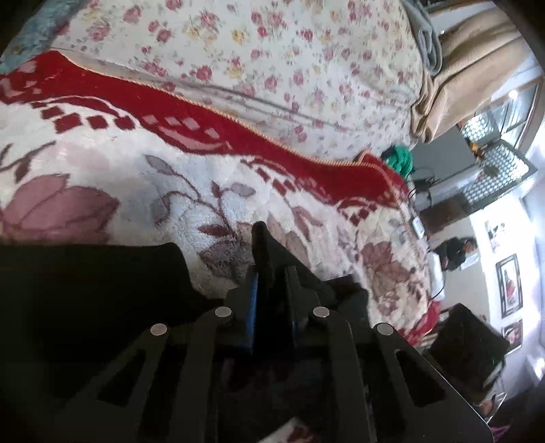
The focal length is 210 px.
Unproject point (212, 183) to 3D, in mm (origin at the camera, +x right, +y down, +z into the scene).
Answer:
(-56, -40, 199)

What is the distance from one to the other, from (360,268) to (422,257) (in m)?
0.284

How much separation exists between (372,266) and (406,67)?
56.2 cm

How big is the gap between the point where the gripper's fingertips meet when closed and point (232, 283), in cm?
4.7

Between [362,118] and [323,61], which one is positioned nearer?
[323,61]

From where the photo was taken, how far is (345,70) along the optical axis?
0.376m

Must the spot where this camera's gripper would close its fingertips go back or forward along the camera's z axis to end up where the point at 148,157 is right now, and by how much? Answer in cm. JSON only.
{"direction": "forward", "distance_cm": 3.0}

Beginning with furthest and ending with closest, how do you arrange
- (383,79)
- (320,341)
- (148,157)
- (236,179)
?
(383,79) > (236,179) > (148,157) > (320,341)

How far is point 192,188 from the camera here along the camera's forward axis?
0.593ft

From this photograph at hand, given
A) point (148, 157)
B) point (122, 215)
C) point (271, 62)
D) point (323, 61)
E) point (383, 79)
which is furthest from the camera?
point (383, 79)

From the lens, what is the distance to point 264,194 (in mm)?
254

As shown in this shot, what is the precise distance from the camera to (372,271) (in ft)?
1.384

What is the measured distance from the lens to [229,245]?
177mm

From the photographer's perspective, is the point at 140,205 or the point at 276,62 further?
the point at 276,62

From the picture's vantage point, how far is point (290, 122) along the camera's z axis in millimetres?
375

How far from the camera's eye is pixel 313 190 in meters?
0.394

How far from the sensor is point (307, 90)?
34.5cm

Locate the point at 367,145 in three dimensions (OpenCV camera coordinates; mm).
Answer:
(280, -223, 526)

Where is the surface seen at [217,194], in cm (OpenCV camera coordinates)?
(-5.0, -2.7, 19.5)

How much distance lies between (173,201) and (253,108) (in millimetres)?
248

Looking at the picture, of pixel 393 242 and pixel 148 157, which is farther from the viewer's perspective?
pixel 393 242

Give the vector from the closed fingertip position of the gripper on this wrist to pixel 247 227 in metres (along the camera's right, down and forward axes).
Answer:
(-0.020, -0.031, 0.068)

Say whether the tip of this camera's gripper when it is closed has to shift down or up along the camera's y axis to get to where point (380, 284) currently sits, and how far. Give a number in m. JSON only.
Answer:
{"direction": "down", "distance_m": 0.100}

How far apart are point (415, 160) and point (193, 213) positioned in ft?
3.085

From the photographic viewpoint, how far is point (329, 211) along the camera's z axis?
1.251 feet

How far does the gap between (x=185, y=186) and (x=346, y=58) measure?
0.462m

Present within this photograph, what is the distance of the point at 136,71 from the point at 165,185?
0.688 feet
